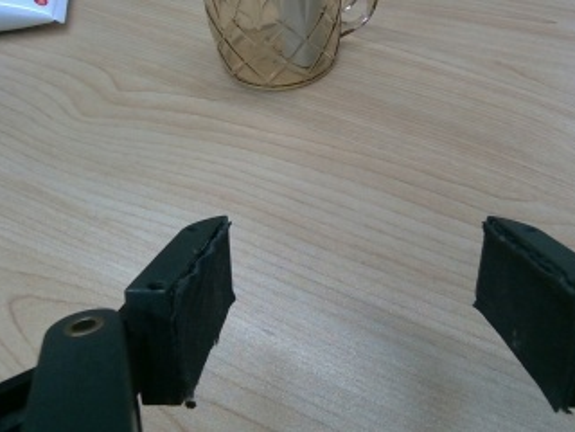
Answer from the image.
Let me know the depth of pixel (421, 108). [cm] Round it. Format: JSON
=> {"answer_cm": 20}
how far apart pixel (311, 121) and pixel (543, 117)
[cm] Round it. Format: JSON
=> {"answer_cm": 12}
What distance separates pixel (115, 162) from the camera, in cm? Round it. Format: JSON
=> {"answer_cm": 20}
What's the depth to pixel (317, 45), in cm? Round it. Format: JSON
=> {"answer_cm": 21}
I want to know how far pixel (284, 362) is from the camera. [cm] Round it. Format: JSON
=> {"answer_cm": 13}
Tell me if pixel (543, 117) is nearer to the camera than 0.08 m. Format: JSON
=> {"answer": false}
